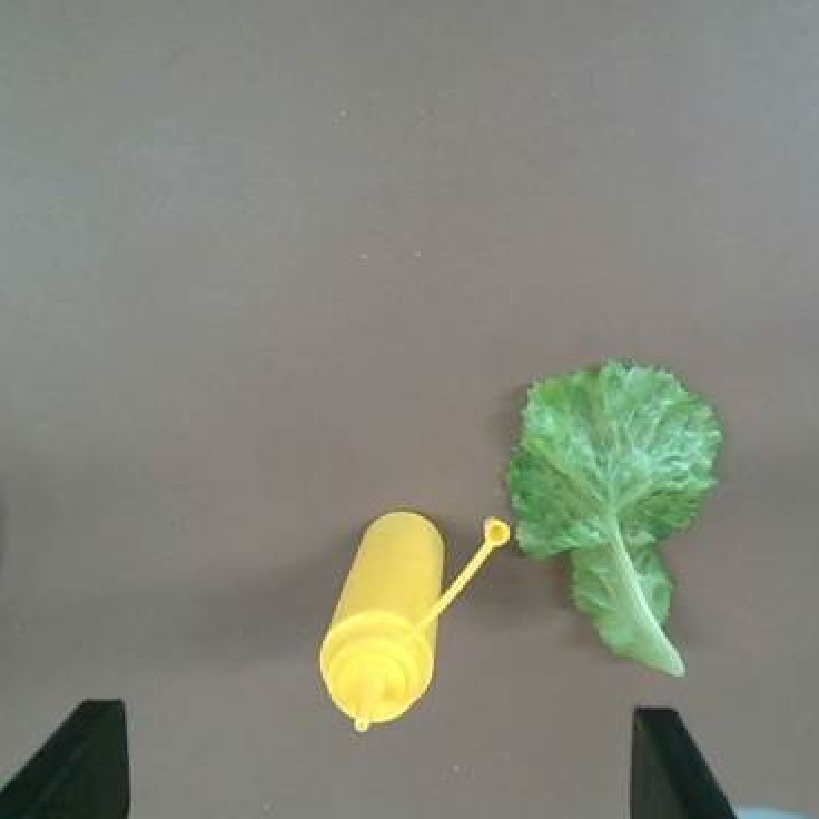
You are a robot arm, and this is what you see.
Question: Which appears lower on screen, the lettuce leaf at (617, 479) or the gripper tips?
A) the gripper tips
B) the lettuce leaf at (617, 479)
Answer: A

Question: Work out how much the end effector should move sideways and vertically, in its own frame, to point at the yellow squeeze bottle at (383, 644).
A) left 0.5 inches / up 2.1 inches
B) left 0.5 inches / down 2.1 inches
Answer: B

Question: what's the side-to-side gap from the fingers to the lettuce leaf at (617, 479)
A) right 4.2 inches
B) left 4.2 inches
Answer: A

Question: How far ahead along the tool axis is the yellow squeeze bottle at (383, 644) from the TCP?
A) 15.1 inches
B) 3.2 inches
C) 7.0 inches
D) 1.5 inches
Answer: C

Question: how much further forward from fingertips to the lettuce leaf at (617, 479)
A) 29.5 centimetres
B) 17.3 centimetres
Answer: A

